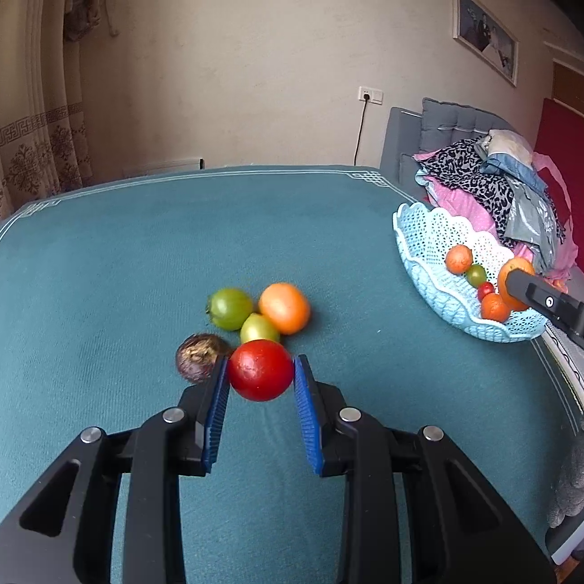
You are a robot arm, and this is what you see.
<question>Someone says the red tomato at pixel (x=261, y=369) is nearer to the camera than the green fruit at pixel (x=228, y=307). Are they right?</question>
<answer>yes</answer>
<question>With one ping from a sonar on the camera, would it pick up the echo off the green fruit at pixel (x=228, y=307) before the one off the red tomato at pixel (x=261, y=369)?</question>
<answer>no</answer>
